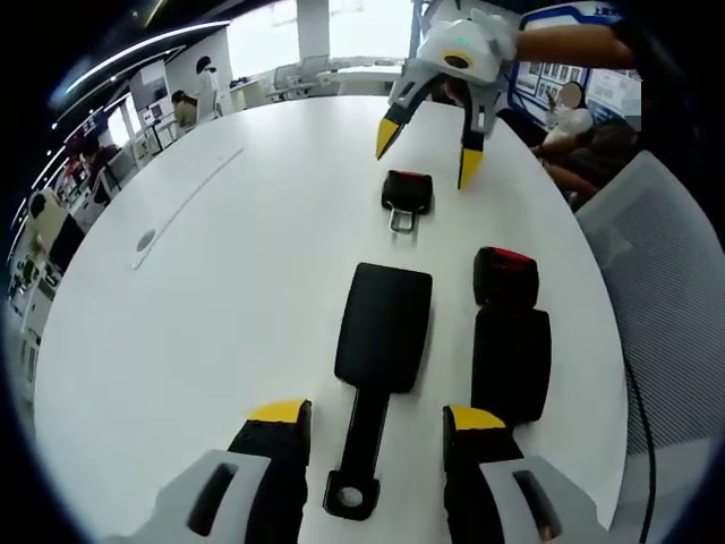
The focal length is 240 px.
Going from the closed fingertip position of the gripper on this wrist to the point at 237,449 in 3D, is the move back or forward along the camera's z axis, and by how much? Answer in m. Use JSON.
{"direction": "back", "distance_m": 0.056}

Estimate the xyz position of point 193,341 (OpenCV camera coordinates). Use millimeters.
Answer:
(-149, 42, 153)

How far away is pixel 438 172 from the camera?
0.274 meters

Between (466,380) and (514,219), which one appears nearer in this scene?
(466,380)

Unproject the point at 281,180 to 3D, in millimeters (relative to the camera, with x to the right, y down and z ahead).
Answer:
(-118, -140, 267)

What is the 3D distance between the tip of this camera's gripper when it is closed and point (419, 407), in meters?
0.034

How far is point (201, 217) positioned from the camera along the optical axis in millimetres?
238

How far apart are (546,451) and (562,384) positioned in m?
0.055

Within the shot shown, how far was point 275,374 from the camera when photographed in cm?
14.5

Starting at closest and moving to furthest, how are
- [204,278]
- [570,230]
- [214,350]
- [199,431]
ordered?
1. [199,431]
2. [214,350]
3. [204,278]
4. [570,230]

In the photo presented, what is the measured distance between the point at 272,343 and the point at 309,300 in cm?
4.3

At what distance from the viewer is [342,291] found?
0.179 metres

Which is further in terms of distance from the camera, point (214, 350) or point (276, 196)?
point (276, 196)

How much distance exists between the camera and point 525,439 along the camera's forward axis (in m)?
0.117

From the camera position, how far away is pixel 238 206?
24.2 cm

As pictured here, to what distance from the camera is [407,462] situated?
4.56 inches

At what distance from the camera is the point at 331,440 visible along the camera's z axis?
0.123 metres

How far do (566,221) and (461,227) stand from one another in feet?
0.594

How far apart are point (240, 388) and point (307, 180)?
9.34 inches

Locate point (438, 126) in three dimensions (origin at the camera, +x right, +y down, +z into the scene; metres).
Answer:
(0.129, -0.326, 0.383)

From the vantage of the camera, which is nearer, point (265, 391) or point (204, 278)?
point (265, 391)

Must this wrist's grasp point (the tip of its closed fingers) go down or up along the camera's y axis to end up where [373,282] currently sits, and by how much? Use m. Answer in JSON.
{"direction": "up", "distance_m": 0.063}

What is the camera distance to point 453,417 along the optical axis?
3.53 inches

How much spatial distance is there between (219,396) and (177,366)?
54 millimetres

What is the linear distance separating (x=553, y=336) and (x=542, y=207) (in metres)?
0.188

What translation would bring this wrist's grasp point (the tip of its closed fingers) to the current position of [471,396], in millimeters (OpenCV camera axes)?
(55, 4, 9)

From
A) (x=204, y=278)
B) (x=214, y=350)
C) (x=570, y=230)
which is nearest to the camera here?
(x=214, y=350)
